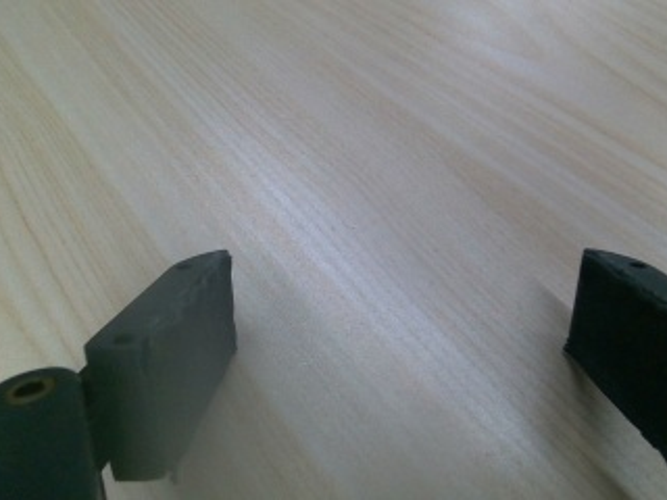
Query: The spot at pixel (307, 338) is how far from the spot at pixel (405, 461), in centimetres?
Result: approx. 3.4 centimeters
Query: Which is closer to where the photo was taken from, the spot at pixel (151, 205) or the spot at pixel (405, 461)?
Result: the spot at pixel (405, 461)
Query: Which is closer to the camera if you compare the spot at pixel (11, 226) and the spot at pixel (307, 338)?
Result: the spot at pixel (307, 338)
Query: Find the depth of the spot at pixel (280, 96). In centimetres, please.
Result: approx. 14.6 centimeters
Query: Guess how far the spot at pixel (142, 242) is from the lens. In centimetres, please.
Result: approx. 12.2 centimeters
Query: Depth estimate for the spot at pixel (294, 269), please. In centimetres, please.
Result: approx. 11.6 centimeters
